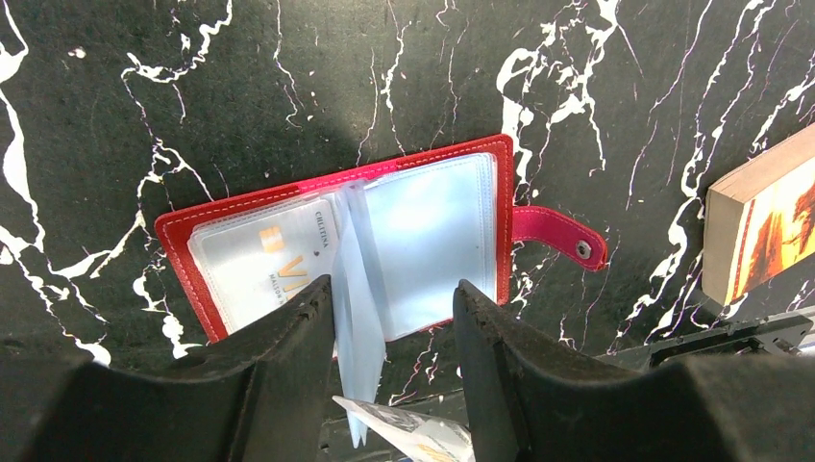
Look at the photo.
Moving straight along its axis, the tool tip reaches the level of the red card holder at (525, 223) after 0.066 m.
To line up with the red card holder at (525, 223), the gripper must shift right.
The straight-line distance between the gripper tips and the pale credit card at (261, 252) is 0.062 m.
